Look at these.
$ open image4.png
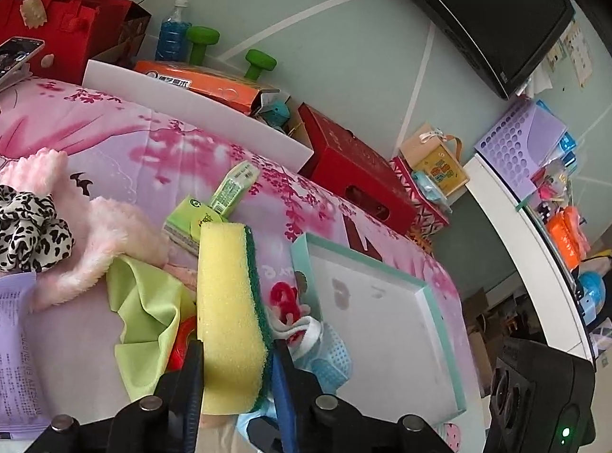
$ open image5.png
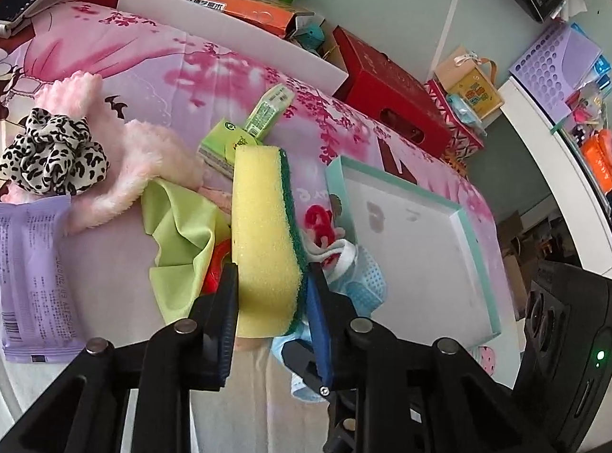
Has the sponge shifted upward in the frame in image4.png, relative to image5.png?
no
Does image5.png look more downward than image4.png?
yes
